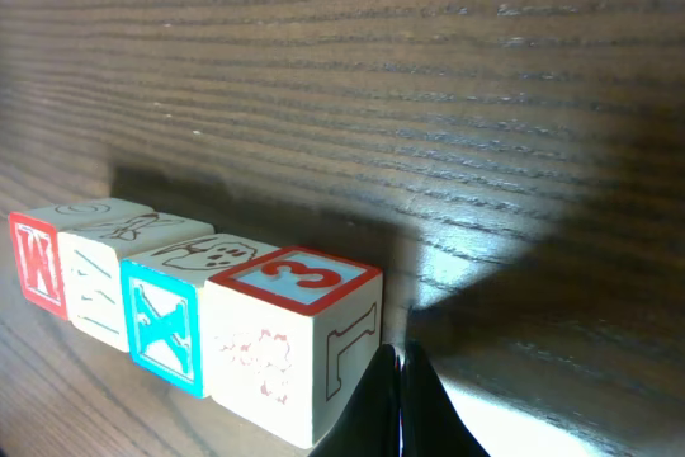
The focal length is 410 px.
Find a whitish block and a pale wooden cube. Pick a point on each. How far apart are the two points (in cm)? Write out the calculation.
Whitish block: pixel (165, 273), depth ≈ 9.4 cm
Pale wooden cube: pixel (292, 304), depth ≈ 8.0 cm
Gap in the image plane ≈ 3.3 cm
Depth gap = 9.4 − 8.0 = 1.4 cm
Total distance = √(gap in the image plane² + depth gap²) = √(3.3² + 1.4²) = 3.6 cm
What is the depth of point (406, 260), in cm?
9.7
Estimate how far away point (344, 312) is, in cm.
8.5
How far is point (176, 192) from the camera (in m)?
0.134
